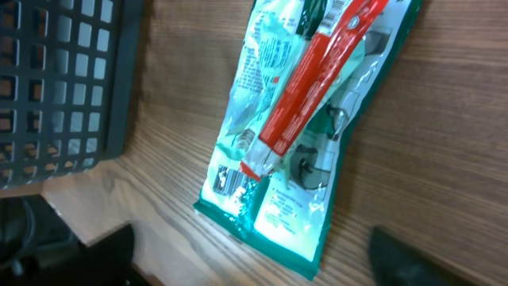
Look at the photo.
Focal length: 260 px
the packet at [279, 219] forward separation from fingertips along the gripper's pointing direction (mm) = 108
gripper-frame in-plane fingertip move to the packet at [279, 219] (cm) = right 2.5 and down 8.6
